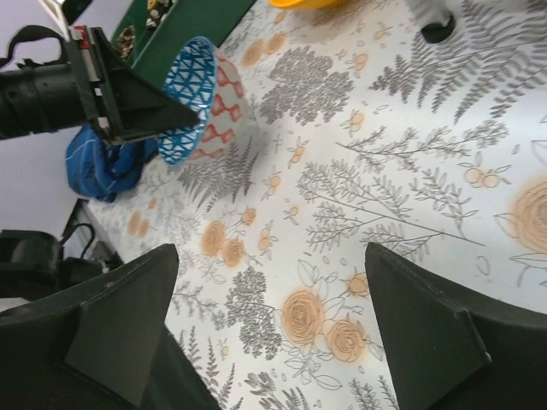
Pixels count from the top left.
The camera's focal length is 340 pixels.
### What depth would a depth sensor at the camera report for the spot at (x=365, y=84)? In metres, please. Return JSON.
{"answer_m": 0.279}

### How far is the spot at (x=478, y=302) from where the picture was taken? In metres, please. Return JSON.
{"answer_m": 0.082}

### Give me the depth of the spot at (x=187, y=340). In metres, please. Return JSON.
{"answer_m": 0.342}

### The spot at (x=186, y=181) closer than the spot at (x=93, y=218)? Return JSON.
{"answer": true}

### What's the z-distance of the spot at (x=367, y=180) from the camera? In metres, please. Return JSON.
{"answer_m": 0.251}

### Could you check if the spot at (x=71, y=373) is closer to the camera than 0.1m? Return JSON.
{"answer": true}

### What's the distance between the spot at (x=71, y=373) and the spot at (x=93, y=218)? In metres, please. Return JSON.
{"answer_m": 0.659}

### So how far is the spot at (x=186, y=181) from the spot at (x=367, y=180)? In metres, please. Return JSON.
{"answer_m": 0.265}

